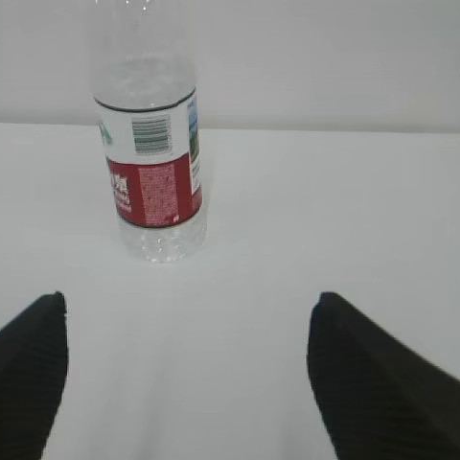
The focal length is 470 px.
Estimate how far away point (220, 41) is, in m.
0.454
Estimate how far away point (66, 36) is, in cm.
47.4
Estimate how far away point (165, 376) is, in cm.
27.4
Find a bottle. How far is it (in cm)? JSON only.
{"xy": [143, 72], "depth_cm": 26.8}
